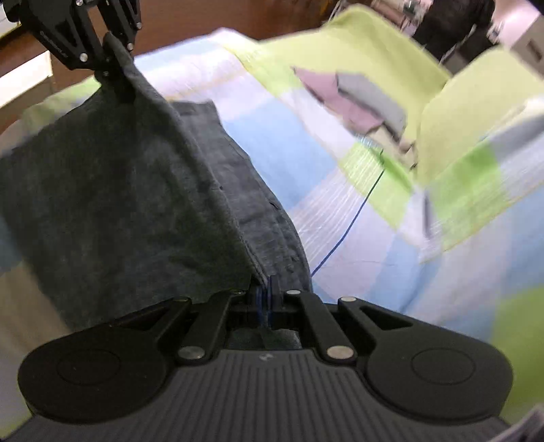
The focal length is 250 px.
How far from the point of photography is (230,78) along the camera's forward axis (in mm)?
310

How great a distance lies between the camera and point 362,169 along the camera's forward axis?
0.363m

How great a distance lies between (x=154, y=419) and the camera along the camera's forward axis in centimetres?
3.5

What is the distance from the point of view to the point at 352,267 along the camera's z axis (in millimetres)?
291

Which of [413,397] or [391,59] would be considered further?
[391,59]

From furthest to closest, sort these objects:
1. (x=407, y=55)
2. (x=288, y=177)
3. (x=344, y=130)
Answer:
(x=407, y=55), (x=344, y=130), (x=288, y=177)

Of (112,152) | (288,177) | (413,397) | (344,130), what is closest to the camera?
(413,397)

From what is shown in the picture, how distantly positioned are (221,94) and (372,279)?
301 millimetres

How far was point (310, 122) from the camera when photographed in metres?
0.353

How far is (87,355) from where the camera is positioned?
48mm

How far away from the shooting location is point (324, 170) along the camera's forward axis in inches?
12.87

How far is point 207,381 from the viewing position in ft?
0.158

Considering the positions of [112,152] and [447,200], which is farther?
[447,200]

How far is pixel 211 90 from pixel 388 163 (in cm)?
30.6

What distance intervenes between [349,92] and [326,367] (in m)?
0.508

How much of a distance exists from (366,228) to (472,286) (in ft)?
0.544

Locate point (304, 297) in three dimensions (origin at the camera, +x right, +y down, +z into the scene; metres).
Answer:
(0.014, 0.028, 0.094)

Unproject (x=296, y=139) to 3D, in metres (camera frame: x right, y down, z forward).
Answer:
(0.038, -0.111, 0.324)

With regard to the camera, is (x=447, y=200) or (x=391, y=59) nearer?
(x=447, y=200)

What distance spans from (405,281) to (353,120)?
276 millimetres

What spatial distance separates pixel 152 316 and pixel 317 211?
24.4cm

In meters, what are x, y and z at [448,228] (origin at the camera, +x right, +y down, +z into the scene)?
(0.289, 0.008, 0.336)

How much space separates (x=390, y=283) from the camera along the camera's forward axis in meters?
0.303
